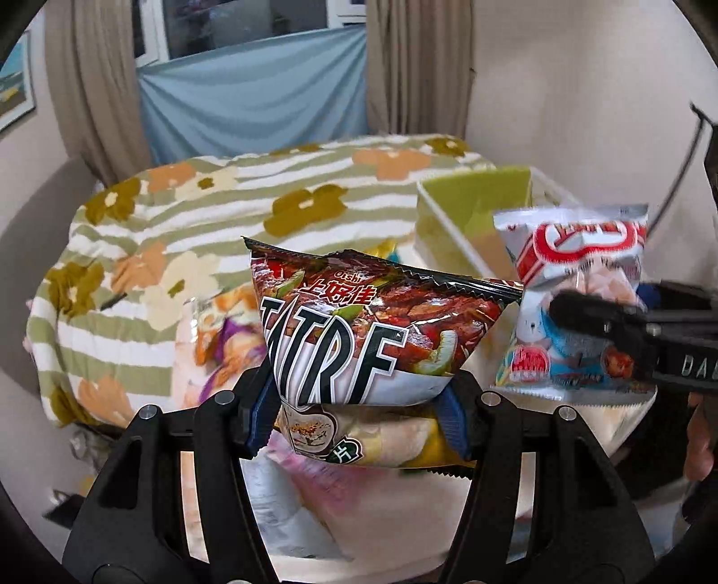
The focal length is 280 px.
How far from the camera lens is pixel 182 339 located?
0.358m

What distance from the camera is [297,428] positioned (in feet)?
0.298

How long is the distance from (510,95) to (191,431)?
4.604 feet

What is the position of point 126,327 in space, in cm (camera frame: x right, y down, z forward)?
(-68.1, 15.1, 58.2)

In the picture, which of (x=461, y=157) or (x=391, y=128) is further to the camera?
(x=391, y=128)

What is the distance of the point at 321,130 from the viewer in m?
1.318

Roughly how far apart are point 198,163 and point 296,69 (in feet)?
2.156

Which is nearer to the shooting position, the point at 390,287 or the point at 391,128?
the point at 390,287

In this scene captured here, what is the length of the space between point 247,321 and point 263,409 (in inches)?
10.61

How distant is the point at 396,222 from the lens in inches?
32.15

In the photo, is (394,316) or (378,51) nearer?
(394,316)

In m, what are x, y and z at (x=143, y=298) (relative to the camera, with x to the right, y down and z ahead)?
(-0.674, 0.069, 0.666)

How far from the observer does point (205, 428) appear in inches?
2.41

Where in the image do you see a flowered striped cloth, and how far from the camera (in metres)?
(225, 225), 0.846 metres

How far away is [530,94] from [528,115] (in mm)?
98

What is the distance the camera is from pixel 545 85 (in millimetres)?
683

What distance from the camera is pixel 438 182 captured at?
15.36 inches

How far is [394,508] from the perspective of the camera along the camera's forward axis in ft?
0.725
